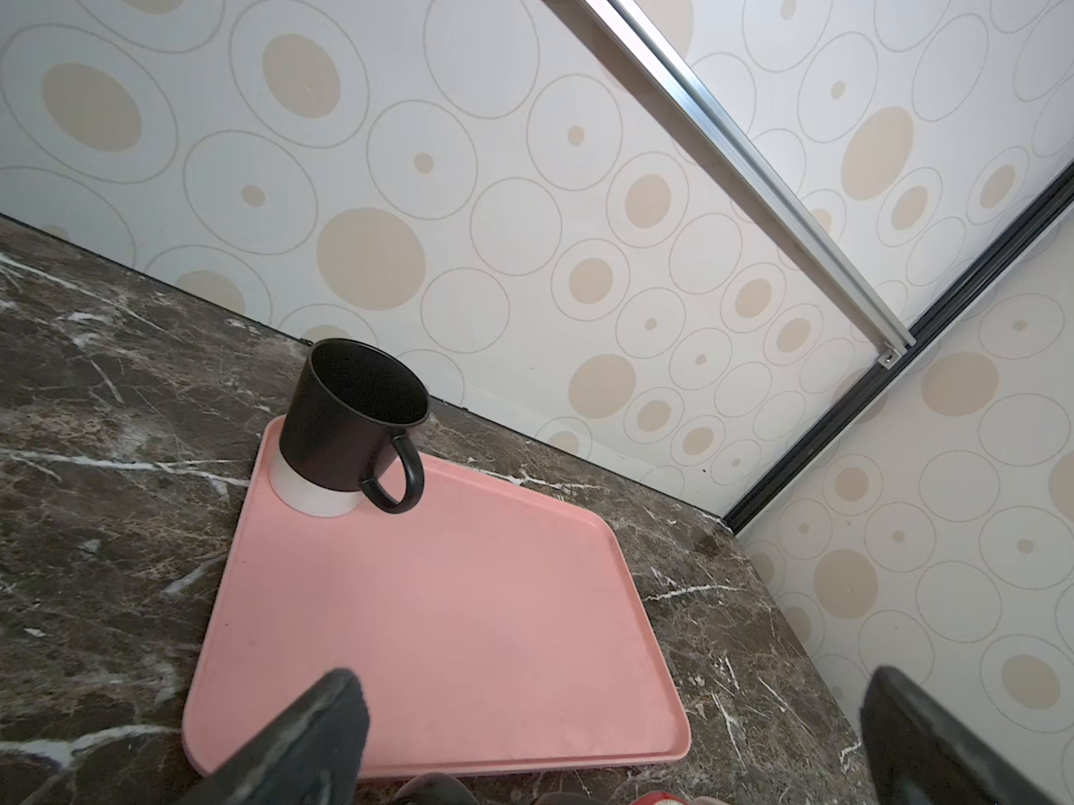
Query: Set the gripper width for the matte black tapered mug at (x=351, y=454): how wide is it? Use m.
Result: Width-wise, the matte black tapered mug at (x=351, y=454) comes in at 0.090 meters.
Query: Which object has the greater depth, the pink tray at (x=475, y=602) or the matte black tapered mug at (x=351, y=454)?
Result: Looking at the pink tray at (x=475, y=602) and the matte black tapered mug at (x=351, y=454), the one further back is the pink tray.
